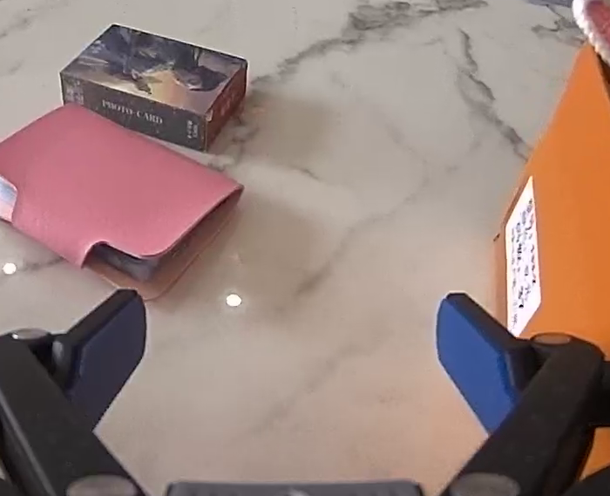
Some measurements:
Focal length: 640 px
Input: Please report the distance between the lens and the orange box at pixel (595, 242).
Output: Roughly 18.8 cm
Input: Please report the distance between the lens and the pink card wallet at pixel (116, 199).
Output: Roughly 26.8 cm
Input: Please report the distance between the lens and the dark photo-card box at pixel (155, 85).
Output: Roughly 31.9 cm
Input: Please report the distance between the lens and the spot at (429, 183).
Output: Roughly 33.4 cm
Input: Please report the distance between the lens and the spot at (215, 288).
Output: Roughly 27.3 cm
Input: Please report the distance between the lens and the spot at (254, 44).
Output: Roughly 39.7 cm
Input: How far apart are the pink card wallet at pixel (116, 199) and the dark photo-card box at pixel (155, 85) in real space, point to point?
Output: Roughly 8.0 cm
